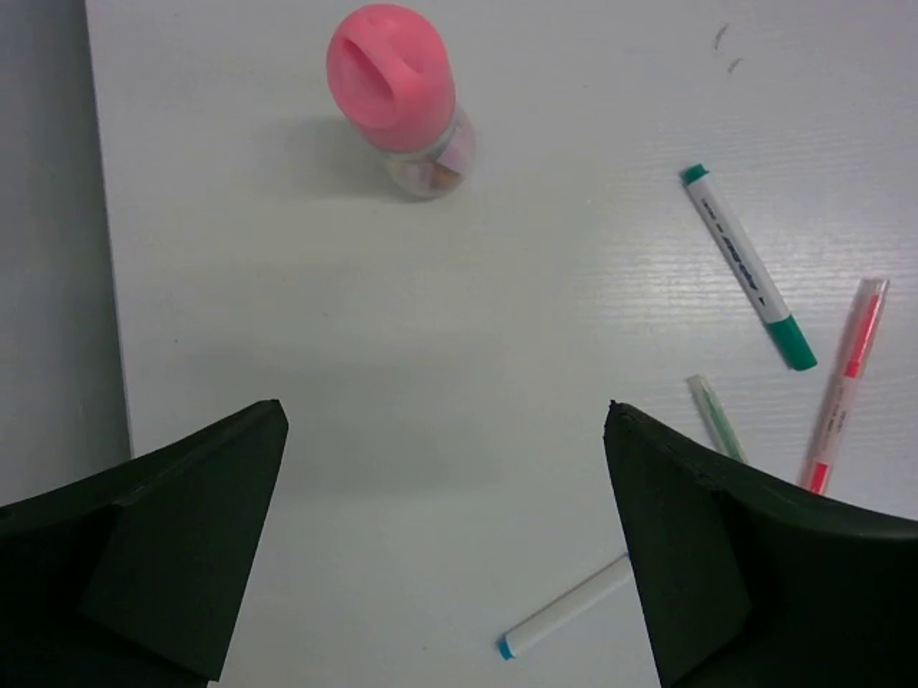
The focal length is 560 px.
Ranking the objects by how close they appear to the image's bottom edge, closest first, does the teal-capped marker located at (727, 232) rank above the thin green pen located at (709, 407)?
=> no
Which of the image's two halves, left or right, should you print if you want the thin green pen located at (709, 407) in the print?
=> right
